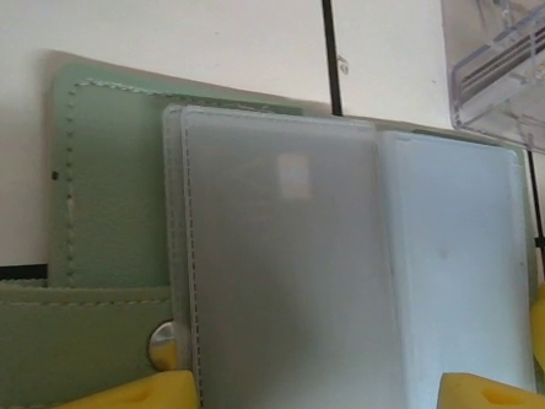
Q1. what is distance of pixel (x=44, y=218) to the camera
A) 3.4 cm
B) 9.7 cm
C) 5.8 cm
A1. B)

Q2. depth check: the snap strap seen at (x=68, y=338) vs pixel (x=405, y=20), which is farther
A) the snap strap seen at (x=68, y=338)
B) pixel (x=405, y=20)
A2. B)

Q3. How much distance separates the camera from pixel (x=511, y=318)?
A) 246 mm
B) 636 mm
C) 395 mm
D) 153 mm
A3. D)

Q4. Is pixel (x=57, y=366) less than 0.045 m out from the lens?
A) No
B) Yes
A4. A)

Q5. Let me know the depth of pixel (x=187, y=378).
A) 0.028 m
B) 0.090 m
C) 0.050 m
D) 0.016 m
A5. B)

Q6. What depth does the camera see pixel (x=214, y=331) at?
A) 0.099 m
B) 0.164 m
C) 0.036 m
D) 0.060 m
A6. A)

